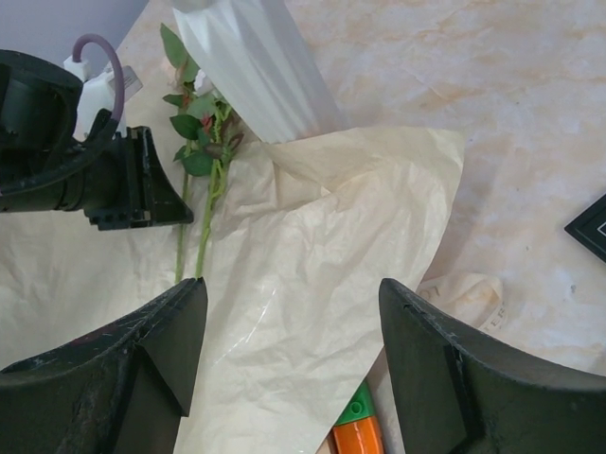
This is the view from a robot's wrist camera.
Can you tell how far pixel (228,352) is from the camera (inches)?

About 14.4 in.

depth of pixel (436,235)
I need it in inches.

About 12.4 in.

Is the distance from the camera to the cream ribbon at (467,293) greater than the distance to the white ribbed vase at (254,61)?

Yes.

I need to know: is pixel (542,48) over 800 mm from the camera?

No.

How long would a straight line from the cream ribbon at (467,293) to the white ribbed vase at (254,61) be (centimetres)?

About 24.8 cm.

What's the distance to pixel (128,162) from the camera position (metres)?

About 0.375 m.

